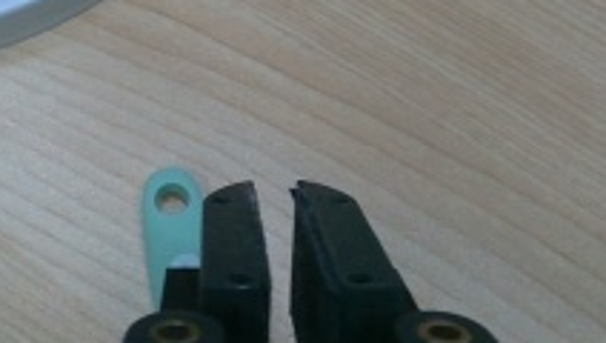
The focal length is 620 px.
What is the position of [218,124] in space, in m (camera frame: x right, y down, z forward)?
(-0.022, -0.012, 0.156)

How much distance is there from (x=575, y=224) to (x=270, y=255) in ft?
0.248

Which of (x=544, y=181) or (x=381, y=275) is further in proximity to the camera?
(x=544, y=181)

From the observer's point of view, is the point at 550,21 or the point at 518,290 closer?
the point at 518,290

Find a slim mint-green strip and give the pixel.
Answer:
(170, 227)

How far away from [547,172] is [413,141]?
1.32 inches

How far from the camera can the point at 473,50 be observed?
0.174 m

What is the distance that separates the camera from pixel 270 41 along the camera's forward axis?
0.548 ft

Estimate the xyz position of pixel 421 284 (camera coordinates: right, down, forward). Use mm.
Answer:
(27, 26, 147)

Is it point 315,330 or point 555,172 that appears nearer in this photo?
point 315,330

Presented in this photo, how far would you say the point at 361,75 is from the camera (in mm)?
167

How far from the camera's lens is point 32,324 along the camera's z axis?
0.432 feet

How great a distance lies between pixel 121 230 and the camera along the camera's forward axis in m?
0.143

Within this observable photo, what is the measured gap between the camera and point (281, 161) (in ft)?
0.507

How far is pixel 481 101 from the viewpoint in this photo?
0.168 meters

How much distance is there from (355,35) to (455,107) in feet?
0.106

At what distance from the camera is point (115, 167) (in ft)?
0.487

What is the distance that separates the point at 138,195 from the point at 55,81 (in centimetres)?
3.9
